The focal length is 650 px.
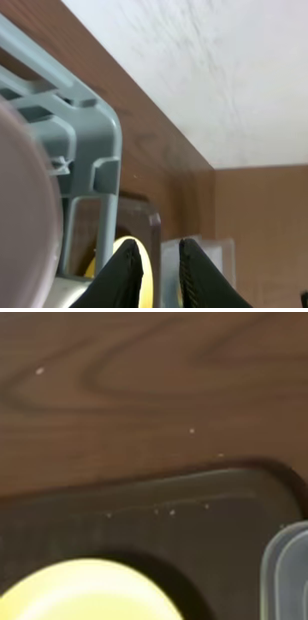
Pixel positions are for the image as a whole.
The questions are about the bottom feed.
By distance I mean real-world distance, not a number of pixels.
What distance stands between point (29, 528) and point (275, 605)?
0.851 ft

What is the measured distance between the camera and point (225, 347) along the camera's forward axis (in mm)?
473

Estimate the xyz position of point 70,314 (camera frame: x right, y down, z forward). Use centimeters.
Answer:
(-7.4, -13.5, 57.5)

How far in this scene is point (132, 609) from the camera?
0.409m

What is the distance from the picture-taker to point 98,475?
1.574 ft

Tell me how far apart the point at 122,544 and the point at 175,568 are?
0.044 m

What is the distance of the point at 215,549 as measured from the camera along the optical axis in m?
0.407

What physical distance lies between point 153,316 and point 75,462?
135 millimetres

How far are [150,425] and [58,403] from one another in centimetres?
9.7

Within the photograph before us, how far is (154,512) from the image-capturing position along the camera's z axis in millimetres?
440

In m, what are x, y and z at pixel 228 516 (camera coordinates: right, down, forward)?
(0.048, 0.031, 0.411)

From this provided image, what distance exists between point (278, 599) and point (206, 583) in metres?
0.132

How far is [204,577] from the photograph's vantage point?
1.322 feet

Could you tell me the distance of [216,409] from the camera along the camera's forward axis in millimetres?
454

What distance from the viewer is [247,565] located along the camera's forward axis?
39.2 centimetres

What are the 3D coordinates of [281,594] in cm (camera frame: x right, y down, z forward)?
(5.3, 5.3, 27.3)

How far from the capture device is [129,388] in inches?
19.77
